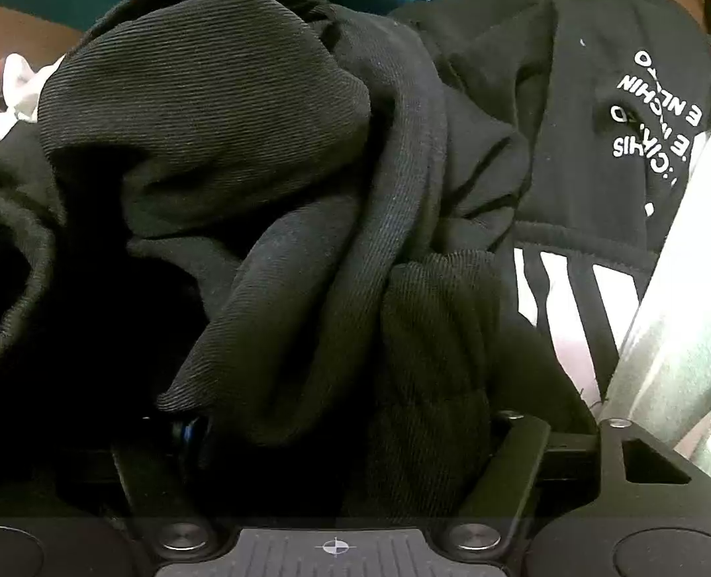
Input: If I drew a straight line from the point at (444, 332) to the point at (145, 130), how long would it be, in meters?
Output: My estimate is 0.066 m.
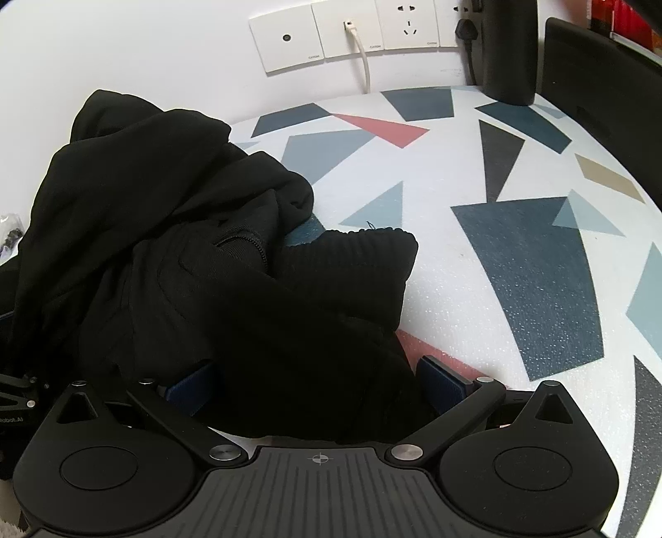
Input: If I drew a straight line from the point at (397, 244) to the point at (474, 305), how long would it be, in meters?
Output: My estimate is 0.061 m.
